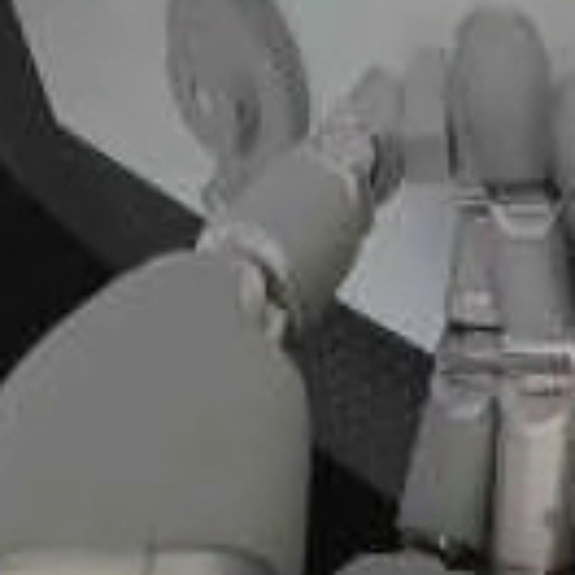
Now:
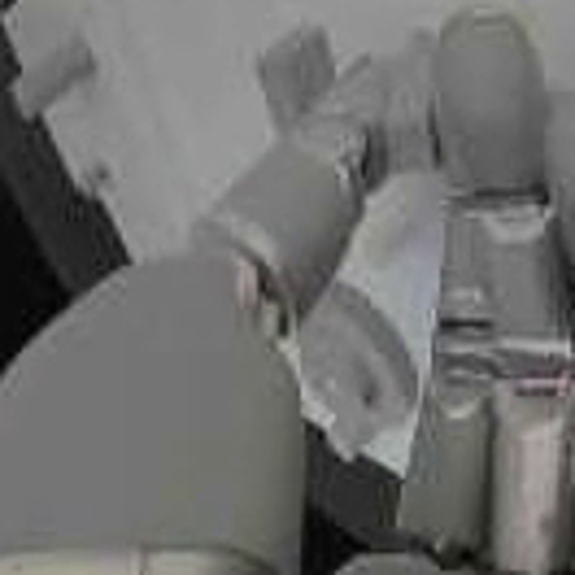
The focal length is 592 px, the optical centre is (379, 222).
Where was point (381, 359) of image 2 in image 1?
[258, 47]
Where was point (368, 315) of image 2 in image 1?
out of view
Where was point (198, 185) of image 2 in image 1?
out of view
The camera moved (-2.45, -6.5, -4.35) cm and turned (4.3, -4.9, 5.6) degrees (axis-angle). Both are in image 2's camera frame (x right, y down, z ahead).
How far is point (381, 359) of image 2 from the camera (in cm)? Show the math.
Same point in image 1: (258, 47)
Lens distortion: too large to triangulate
Depth ~ 21.5 cm
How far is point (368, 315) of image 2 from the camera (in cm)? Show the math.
Same point in image 1: out of view, so can't triangulate
Depth ~ 21.6 cm
